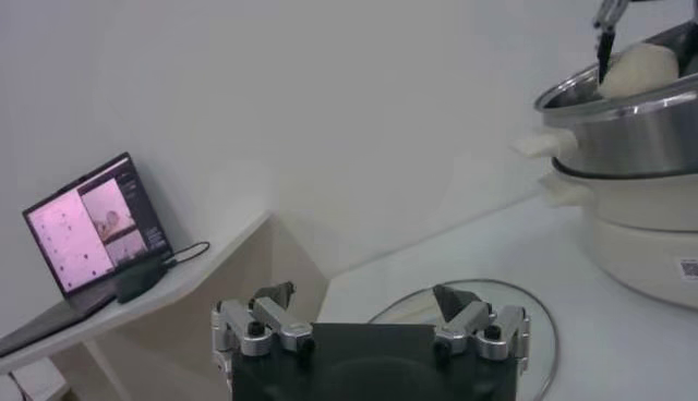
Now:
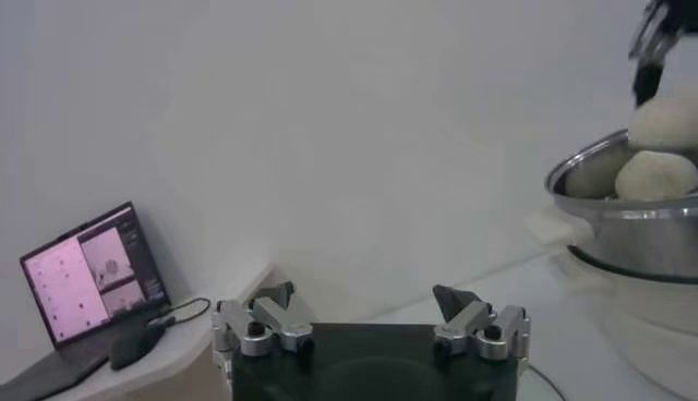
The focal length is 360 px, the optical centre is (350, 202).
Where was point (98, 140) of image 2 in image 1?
[91, 90]
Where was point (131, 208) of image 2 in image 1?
[128, 159]
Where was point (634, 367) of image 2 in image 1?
[614, 281]
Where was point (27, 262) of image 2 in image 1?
[30, 215]
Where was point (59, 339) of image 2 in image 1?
[67, 289]
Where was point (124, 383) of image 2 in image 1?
[130, 310]
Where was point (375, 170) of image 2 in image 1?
[370, 113]
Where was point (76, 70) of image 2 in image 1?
[62, 16]
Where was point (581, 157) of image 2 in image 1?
[573, 82]
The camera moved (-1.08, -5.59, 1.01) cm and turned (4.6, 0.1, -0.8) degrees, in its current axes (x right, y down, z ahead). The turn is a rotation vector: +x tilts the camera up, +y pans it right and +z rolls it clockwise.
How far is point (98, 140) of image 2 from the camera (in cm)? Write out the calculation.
Match in image 1: (91, 90)
Lens distortion: small
Corrected for the turn = (91, 90) rotated by (-4.6, -0.1, 0.8) degrees = (97, 117)
Shift in y = 117 - 140 = -23 px
Pixels from centre = 117 - 202 = -85 px
Depth = (focal length · move down - pixels from centre · move ahead) / shift = (360 · (-5.59) - (-85) · 1.01) / (-23) = (-2012.4 - (-85.85)) / (-23) = -1926.55 / (-23) = 83.8 cm
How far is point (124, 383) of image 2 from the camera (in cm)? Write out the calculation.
Match in image 1: (130, 310)
Lens distortion: small
Corrected for the turn = (130, 310) rotated by (-4.6, -0.1, 0.8) degrees = (121, 339)
Shift in y = 339 - 383 = -44 px
Pixels from centre = 339 - 202 = 137 px
Depth = (focal length · move down - pixels from centre · move ahead) / shift = (360 · (-5.59) - 137 · 1.01) / (-44) = (-2012.4 - 138.37) / (-44) = -2150.77 / (-44) = 48.9 cm
